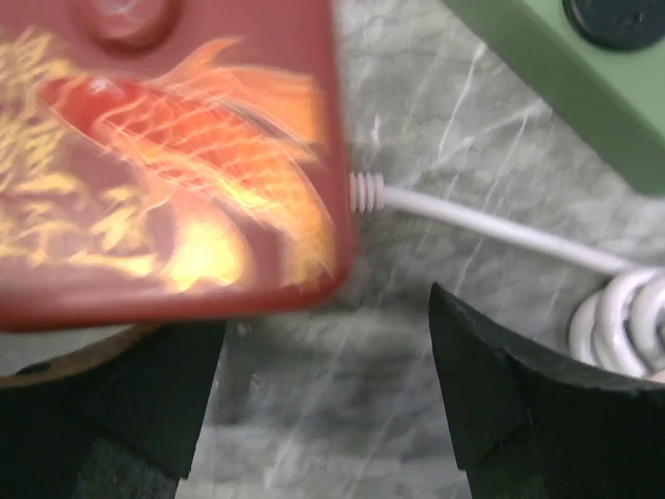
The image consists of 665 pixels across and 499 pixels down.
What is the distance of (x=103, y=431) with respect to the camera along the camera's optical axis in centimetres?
7.4

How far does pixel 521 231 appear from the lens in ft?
0.489

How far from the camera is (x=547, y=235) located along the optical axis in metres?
0.150

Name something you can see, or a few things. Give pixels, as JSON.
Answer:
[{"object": "white cable", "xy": [488, 222]}, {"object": "red case", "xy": [178, 156]}]

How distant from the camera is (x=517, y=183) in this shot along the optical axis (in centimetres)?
15.2

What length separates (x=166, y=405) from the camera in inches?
3.95

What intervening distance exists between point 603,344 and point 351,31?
0.476 ft

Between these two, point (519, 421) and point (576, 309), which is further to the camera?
point (576, 309)

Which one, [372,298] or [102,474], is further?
[372,298]

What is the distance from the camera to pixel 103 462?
75 millimetres

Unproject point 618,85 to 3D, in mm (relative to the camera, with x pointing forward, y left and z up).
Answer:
(124, -85, 49)

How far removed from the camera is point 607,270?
149 mm

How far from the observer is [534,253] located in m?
0.152

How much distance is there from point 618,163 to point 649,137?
0.79 inches

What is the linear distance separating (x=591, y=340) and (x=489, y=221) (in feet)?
0.182

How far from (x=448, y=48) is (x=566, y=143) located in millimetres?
57

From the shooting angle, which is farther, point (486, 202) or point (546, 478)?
point (486, 202)

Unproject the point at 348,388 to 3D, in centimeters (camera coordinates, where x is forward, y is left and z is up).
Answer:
(15.3, -0.3, -5.3)
